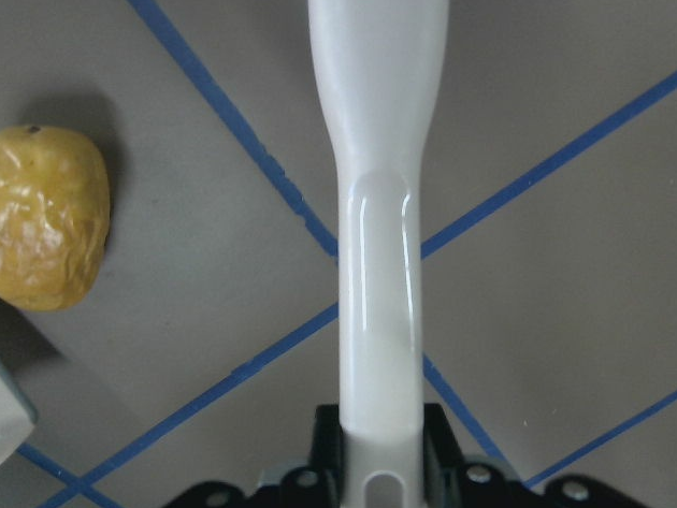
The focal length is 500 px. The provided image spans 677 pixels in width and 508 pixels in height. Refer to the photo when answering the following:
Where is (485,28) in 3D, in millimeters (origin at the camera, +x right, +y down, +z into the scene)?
(76, -118, 257)

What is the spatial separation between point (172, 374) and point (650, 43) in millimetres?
344

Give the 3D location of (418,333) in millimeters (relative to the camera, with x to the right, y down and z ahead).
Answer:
(23, 23, 143)

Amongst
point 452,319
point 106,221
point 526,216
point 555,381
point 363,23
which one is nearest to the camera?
point 363,23

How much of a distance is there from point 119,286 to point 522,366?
274 mm

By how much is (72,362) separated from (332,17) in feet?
0.863

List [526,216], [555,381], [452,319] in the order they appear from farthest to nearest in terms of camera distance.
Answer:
[555,381] > [452,319] > [526,216]

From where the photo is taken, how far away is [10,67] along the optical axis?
23.1 centimetres

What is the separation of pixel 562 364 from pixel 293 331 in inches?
7.85

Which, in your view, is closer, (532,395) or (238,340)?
(238,340)

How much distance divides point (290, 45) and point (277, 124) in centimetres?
3.9

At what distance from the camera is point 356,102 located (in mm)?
139

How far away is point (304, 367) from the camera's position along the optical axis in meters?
0.331

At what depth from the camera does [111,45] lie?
0.233m

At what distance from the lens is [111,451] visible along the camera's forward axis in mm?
336

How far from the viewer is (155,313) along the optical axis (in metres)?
0.296

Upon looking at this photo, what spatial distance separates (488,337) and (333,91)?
0.248 metres

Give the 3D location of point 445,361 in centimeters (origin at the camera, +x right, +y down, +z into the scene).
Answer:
(7.4, 7.4, 34.2)

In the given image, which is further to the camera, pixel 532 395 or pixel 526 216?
pixel 532 395

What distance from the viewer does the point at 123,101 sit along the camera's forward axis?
245 mm

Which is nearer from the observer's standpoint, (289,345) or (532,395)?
(289,345)

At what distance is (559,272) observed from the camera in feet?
1.081

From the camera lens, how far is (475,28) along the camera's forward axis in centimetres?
25.6
